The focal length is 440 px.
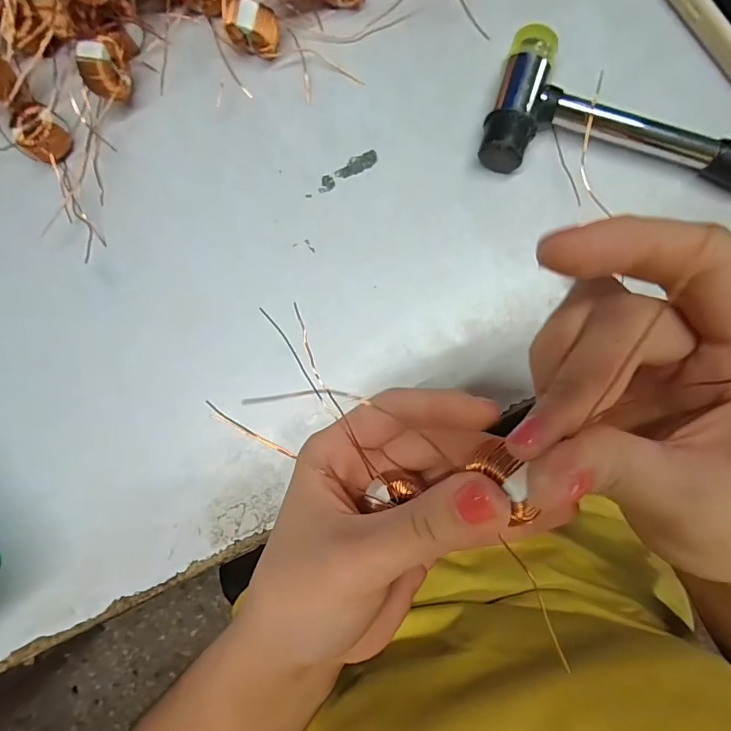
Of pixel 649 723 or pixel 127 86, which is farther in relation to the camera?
pixel 127 86

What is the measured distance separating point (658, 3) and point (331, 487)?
0.909 feet

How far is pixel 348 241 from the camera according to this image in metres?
0.229

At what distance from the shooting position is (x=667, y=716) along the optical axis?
0.508 ft

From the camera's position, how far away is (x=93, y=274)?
0.785ft

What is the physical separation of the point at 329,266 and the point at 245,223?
0.166 feet

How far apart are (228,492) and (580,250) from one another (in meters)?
0.194

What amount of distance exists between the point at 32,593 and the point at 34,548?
2.3 cm

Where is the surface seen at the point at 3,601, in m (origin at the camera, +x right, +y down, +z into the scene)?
(-0.190, 0.124, 0.230)

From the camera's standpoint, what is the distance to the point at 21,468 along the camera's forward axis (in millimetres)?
234

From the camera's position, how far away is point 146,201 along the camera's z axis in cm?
23.9

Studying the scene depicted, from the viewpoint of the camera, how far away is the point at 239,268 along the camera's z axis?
23.3 centimetres

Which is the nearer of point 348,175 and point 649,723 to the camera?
point 649,723

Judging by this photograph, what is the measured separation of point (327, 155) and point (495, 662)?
26.7cm

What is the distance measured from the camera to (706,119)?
218 millimetres

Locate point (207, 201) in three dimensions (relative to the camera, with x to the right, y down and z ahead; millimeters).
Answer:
(-82, -86, 238)

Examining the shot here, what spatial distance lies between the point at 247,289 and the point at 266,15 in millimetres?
129

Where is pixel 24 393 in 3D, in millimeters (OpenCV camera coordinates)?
(-178, 15, 234)

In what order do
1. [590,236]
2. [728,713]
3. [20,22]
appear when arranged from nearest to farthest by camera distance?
[590,236], [728,713], [20,22]

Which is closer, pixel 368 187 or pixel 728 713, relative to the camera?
pixel 728 713

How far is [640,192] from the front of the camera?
0.218 m

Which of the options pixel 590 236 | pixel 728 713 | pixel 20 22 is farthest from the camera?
pixel 20 22

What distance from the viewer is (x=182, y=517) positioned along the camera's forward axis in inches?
8.85
